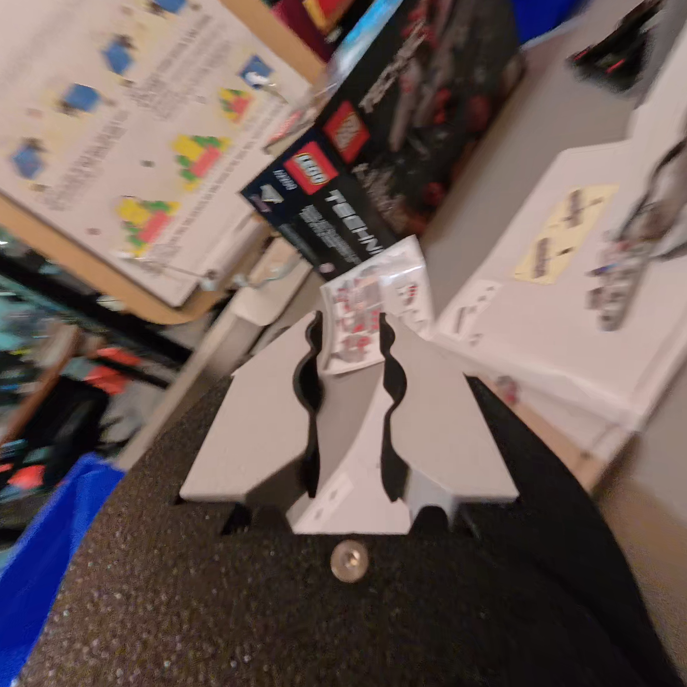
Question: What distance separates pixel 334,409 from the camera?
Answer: The camera is 26.6 cm from pixel 334,409.

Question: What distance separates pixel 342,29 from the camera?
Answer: The camera is 180.1 cm from pixel 342,29.

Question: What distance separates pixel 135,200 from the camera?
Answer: The camera is 31.7 cm from pixel 135,200.

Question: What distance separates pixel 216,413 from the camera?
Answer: The camera is 8.3 cm from pixel 216,413.

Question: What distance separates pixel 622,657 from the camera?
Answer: The camera is 3.9 cm from pixel 622,657.

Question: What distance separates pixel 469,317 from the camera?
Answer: The camera is 22.0 cm from pixel 469,317.

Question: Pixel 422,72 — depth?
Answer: Roughly 26.1 cm.

